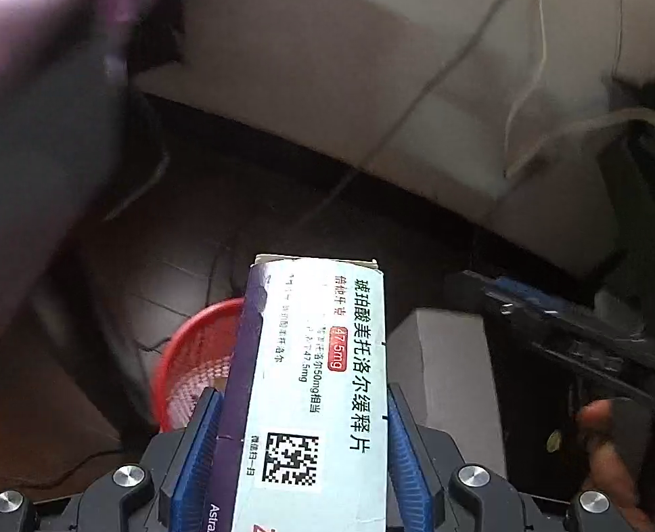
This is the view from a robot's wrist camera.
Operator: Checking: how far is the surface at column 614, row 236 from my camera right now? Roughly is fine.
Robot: 41 inches.
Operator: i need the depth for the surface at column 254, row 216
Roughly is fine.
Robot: 45 inches.
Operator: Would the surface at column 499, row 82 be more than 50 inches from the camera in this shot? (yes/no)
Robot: No.
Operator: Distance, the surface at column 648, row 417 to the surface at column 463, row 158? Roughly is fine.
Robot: 37 inches.
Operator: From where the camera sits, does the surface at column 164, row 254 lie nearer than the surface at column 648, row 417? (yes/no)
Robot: No.
